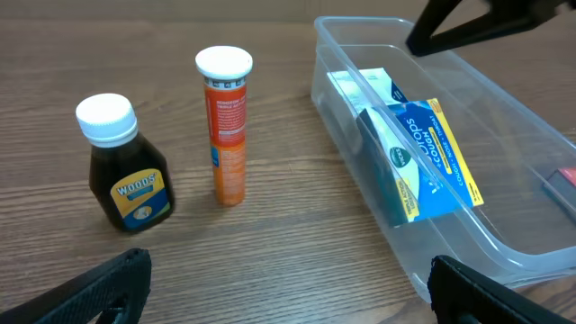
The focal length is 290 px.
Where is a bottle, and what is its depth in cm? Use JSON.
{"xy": [130, 184], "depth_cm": 19.9}
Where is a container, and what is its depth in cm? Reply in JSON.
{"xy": [510, 235], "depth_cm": 27.7}
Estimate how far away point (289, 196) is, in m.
0.279
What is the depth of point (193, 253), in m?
0.230
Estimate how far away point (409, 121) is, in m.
0.271
